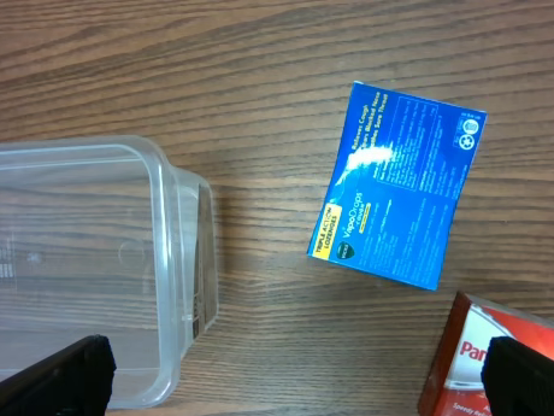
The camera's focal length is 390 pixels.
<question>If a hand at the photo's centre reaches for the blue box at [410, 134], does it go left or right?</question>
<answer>right</answer>
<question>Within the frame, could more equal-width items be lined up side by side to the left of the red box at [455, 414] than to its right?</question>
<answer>yes</answer>
